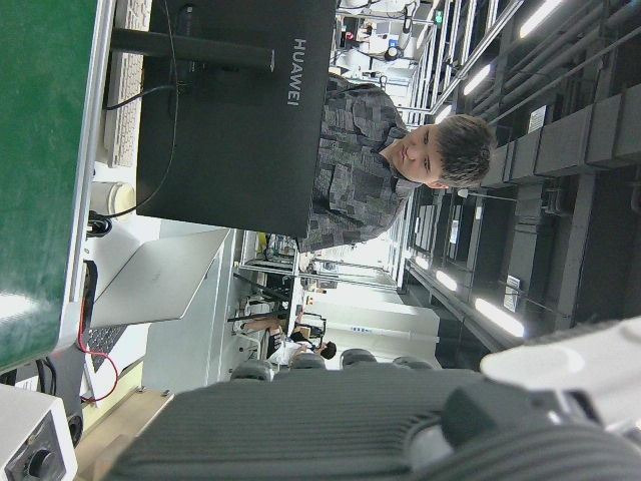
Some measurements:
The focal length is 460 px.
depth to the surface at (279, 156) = 78 cm.
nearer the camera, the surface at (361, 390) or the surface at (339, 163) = The surface at (361, 390).
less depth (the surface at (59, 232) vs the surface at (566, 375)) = The surface at (566, 375).
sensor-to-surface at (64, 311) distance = 36 cm.
